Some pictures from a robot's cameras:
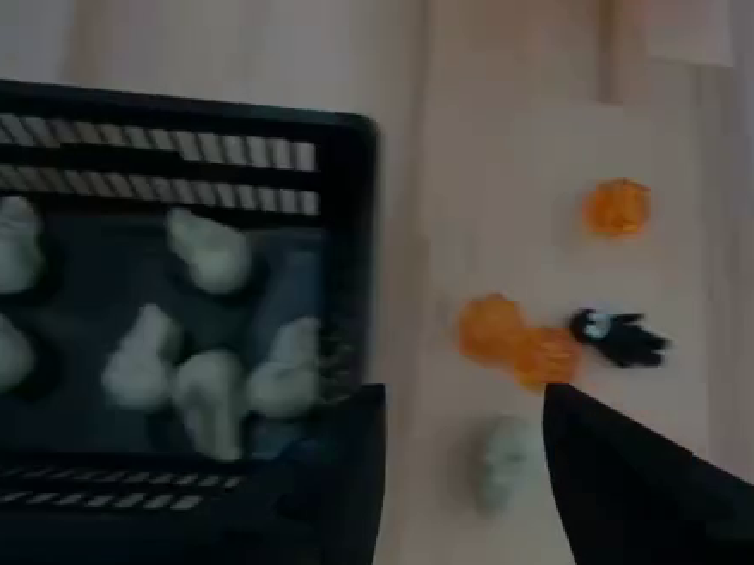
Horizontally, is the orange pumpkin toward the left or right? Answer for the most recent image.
right
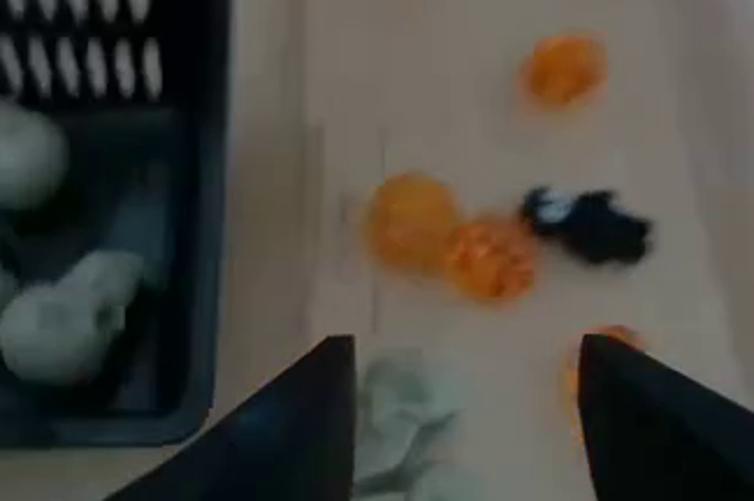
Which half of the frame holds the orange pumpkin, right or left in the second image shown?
right
